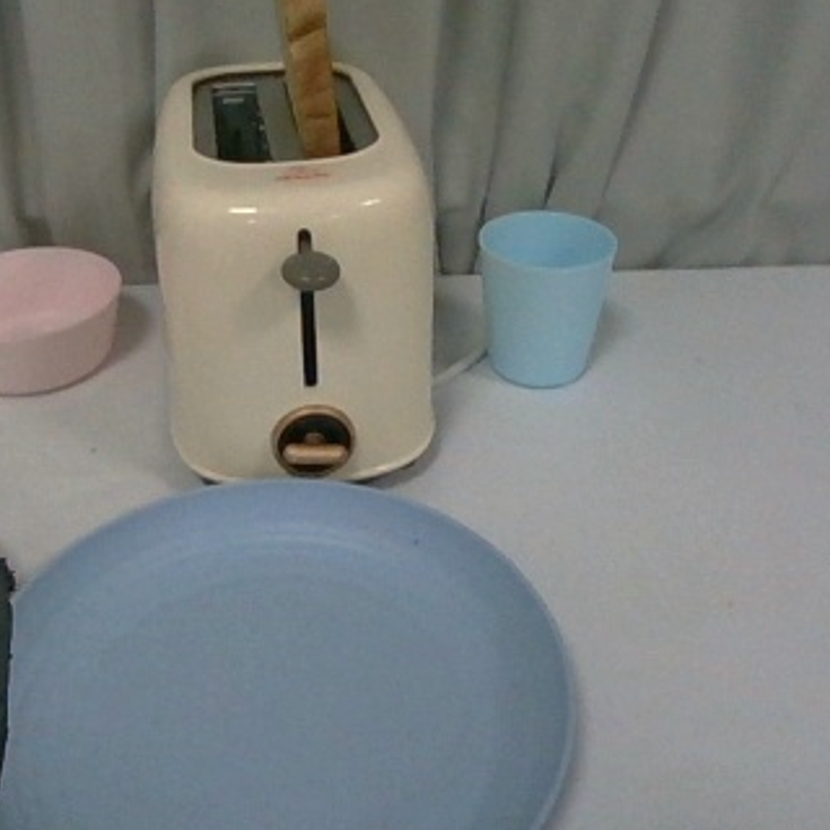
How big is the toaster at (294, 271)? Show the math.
Actual size: about 18.6 cm
Opposite edges: (292, 111), (298, 475)
Apparent size = sqrt((298 - 292)^2 + (475 - 111)^2) = 364 px
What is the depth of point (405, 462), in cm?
51.7
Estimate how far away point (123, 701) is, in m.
0.404
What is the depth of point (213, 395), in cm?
48.7
